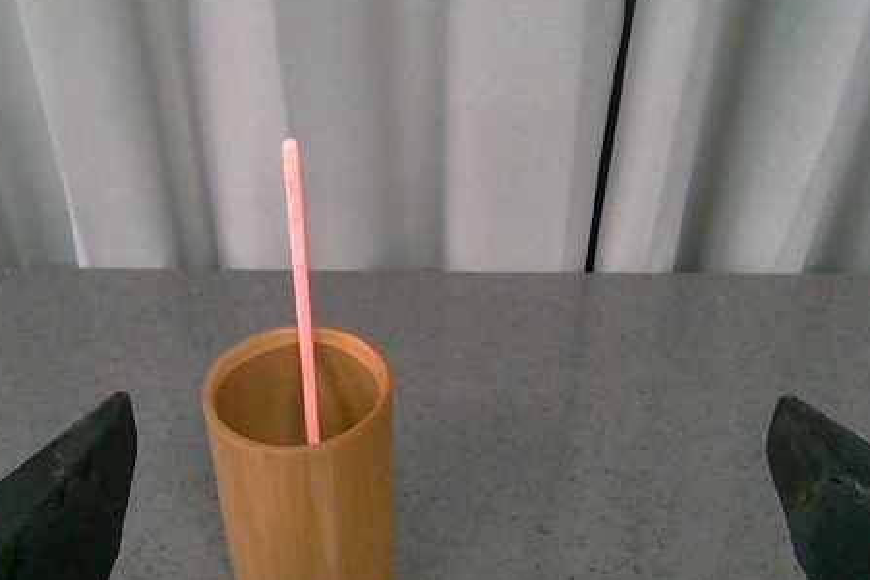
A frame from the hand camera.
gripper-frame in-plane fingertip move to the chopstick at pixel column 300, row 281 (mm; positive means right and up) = -42, -119
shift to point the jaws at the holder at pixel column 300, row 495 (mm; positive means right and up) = -38, -172
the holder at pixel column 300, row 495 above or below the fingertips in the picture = below
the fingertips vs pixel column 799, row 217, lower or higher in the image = lower
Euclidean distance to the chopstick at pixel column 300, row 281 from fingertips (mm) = 251
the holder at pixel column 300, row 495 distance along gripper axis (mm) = 140
